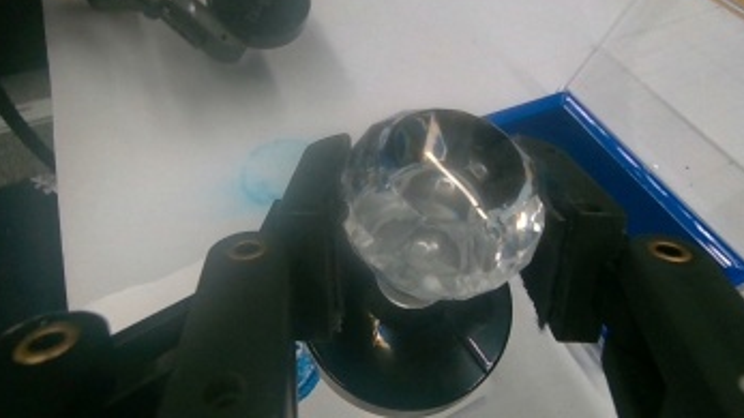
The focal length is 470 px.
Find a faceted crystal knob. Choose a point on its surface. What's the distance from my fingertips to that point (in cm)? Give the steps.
Where the fingertips would meet: pixel (428, 187), depth ≈ 11.2 cm
Faceted crystal knob: pixel (444, 219), depth ≈ 8.0 cm
Forward = object depth - fingertip depth = 8.0 - 11.2 = -3.2 cm
Right of the fingertips ≈ 0.0 cm
Down from the fingertips ≈ 0.4 cm
Total distance = √(forward² + right² + down²) = √((-3.2)² + 0.0² + 0.4²) = 3.2 cm
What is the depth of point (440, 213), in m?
0.080
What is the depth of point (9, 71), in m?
1.063
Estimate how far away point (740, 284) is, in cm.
20.3
